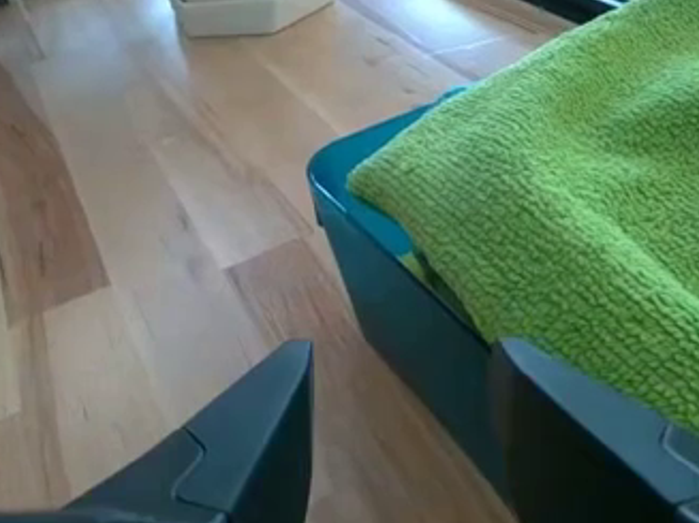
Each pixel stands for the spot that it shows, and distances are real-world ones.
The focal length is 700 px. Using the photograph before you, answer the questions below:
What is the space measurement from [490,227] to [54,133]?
341 millimetres

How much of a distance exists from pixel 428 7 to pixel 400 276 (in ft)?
1.21

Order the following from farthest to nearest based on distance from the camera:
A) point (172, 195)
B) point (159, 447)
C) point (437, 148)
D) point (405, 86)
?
1. point (405, 86)
2. point (172, 195)
3. point (437, 148)
4. point (159, 447)

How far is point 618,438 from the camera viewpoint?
0.07 metres

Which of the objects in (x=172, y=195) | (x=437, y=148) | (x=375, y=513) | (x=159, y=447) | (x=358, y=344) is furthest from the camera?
(x=172, y=195)

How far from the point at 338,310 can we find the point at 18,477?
12.7 centimetres

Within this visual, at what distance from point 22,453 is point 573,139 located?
203 millimetres

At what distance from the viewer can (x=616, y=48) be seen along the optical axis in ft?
0.67

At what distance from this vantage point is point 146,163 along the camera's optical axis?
1.228 ft

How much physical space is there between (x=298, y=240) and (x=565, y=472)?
0.24 m

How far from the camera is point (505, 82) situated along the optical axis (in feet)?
0.64

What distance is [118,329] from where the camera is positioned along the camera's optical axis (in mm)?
277

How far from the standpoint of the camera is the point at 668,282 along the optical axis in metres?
0.13

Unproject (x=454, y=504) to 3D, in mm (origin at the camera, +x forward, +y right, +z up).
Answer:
(207, 31, -72)

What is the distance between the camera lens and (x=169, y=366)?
26.0 centimetres

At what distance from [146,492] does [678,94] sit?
0.17 meters

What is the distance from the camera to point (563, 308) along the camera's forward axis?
131 millimetres

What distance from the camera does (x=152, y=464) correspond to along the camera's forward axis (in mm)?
65

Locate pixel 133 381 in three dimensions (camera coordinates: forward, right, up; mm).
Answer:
(255, -80, -44)

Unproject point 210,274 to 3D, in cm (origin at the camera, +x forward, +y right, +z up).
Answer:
(29.8, -6.0, -0.6)

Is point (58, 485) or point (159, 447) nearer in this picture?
point (159, 447)

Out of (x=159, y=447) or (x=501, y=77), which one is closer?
(x=159, y=447)

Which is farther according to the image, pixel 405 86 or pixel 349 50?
pixel 349 50
